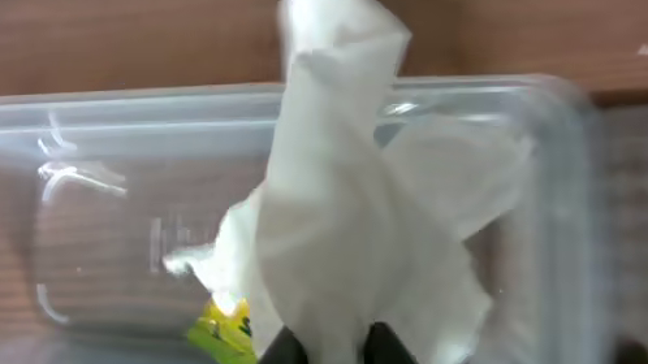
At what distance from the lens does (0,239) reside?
11.03 inches

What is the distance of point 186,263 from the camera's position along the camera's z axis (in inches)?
9.97

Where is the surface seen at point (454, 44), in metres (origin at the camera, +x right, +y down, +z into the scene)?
(0.075, -0.079, 0.243)

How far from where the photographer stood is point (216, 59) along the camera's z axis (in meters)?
0.27

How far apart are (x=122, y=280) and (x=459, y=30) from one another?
0.25 m

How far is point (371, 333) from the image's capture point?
0.276ft

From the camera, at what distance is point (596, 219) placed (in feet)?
0.71

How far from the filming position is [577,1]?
232mm

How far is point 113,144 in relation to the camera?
0.885 feet

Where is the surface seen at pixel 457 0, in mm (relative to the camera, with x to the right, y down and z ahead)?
(78, -106, 246)

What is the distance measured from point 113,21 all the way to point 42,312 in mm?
198

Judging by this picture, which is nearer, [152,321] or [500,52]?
[500,52]

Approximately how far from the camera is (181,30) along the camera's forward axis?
0.914 ft

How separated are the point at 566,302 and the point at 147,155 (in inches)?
10.07

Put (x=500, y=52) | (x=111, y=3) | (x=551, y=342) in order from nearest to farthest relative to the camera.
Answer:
(x=551, y=342) → (x=500, y=52) → (x=111, y=3)

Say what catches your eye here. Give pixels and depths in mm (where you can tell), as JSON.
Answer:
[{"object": "yellow-green wrapper", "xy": [223, 330], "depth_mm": 192}, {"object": "clear plastic tub", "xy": [112, 96]}]

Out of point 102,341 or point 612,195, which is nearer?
point 612,195

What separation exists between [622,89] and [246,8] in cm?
22.3
